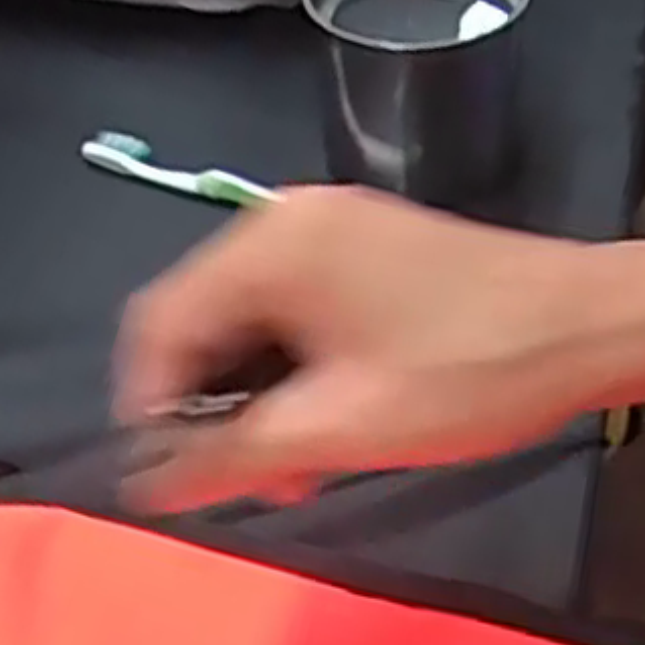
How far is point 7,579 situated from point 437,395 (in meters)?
0.178

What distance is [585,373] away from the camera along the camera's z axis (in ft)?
0.991

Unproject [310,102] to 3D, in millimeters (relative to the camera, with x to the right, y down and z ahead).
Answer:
(-6, -113, 654)

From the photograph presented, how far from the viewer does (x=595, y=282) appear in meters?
0.308

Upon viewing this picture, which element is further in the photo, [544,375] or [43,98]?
[43,98]

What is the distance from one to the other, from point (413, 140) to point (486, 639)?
27.0cm

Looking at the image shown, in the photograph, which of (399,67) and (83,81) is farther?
(83,81)

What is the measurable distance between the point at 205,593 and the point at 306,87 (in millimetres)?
330

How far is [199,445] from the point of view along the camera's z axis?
312 millimetres

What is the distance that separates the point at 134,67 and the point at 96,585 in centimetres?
37.0

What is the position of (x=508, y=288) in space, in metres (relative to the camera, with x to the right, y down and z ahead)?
(0.044, -0.008, 0.302)

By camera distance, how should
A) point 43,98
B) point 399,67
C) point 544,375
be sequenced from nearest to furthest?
point 544,375
point 399,67
point 43,98

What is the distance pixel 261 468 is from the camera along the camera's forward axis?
12.45 inches

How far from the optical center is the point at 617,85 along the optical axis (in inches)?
27.03

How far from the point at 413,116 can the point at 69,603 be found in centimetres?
28.1

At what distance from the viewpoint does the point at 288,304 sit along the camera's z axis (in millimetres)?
308

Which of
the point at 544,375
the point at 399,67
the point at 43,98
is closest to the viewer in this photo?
the point at 544,375

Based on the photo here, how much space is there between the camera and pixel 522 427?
30.6 centimetres

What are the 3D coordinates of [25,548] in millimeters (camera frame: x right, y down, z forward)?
(-94, 71, 419)

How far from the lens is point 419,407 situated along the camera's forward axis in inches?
11.92

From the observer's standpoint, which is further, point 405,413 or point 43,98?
point 43,98

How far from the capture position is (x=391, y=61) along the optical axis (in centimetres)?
55.3

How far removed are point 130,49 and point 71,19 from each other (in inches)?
1.83
